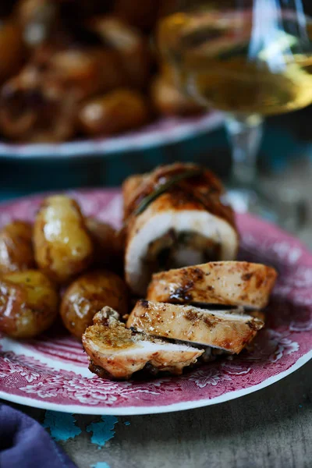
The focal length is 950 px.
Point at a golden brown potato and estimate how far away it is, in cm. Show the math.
Pixel: (62, 239)
Edge pixels: (56, 195), (66, 281)
Size in pixels = sqrt((66 - 56)^2 + (281 - 195)^2) = 87 px
Real size ≈ 4.9 cm
Depth = focal length * real size / size in pixels = 950 * 4.9 / 87 = 53.5 cm
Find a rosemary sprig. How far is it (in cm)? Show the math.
Pixel: (164, 189)
Edge pixels: (133, 211), (201, 169)
Size in pixels = sqrt((201 - 133)^2 + (211 - 169)^2) = 80 px
Real size ≈ 4.5 cm
Depth = focal length * real size / size in pixels = 950 * 4.5 / 80 = 53.4 cm
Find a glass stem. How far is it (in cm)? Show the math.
Pixel: (244, 147)
Edge pixels: (243, 187), (244, 115)
Size in pixels = sqrt((244 - 243)^2 + (187 - 115)^2) = 72 px
Real size ≈ 5.5 cm
Depth = focal length * real size / size in pixels = 950 * 5.5 / 72 = 72.6 cm
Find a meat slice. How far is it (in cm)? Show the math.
Pixel: (196, 325)
Edge pixels: (130, 314), (255, 333)
Size in pixels = sqrt((255 - 130)^2 + (333 - 314)^2) = 126 px
Real size ≈ 6.2 cm
Depth = focal length * real size / size in pixels = 950 * 6.2 / 126 = 46.7 cm
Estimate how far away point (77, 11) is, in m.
0.850
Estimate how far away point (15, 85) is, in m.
0.739
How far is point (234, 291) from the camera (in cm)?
49.6
